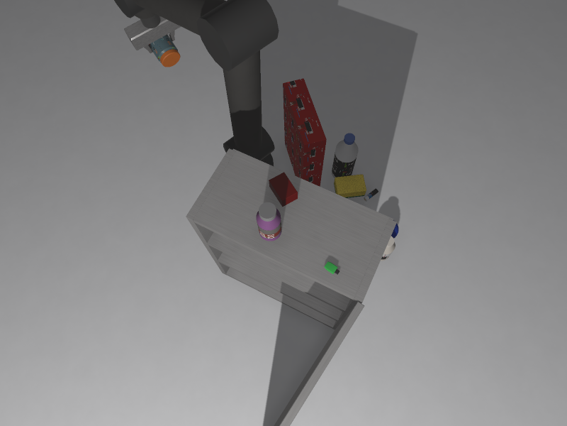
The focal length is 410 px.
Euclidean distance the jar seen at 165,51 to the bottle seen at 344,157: 0.62 metres.
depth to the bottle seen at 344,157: 1.18 metres.
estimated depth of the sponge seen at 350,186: 1.26 metres.
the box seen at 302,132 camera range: 1.03 metres.
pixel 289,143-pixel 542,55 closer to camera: Pixel 289,143.
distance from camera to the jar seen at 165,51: 1.23 metres.
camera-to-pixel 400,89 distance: 1.44 metres.
